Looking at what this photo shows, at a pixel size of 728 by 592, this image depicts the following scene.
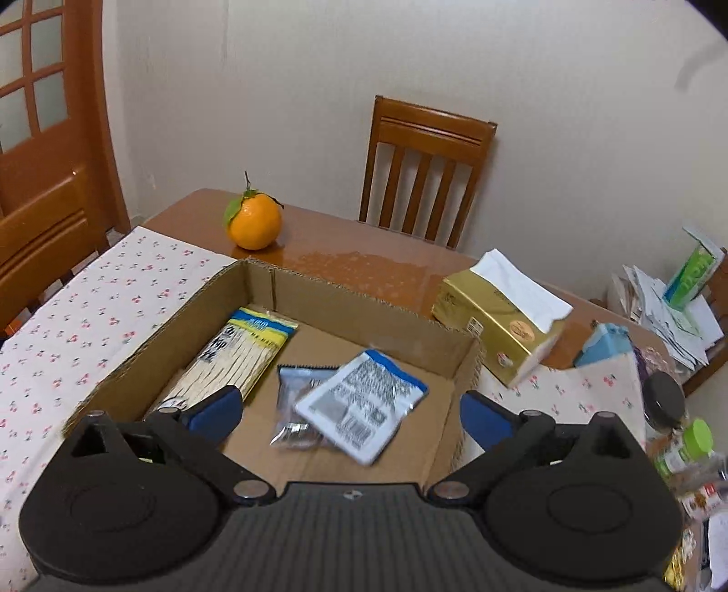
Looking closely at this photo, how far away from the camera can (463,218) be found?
100.9 cm

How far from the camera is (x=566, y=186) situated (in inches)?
35.13

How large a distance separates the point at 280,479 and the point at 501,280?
31.4 cm

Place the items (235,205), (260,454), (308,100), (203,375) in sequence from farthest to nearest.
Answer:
(308,100) → (235,205) → (203,375) → (260,454)

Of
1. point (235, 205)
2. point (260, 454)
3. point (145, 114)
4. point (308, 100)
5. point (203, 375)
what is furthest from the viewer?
point (145, 114)

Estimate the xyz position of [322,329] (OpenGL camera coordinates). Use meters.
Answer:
(-0.031, -0.018, -0.355)

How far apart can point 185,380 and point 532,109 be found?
1.10 meters

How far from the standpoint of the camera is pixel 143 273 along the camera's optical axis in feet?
1.34

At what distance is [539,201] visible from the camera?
96.6 centimetres

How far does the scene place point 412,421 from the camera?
0.938ft

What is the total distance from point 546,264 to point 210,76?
1.53 meters

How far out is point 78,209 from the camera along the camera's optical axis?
0.41m

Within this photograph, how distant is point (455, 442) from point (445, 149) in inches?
37.00

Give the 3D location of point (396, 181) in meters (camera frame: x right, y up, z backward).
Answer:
(0.144, 0.427, -1.045)

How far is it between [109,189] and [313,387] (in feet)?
6.63

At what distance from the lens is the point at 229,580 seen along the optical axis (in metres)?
0.03

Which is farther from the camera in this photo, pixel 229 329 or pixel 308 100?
pixel 308 100

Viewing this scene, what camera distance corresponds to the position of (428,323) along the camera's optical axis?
0.979 ft

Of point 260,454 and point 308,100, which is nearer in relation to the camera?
point 260,454

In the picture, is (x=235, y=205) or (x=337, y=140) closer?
(x=235, y=205)

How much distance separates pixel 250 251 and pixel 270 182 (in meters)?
0.99

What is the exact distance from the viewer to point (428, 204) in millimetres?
1079

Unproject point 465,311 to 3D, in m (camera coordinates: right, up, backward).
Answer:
(0.123, 0.001, -0.353)
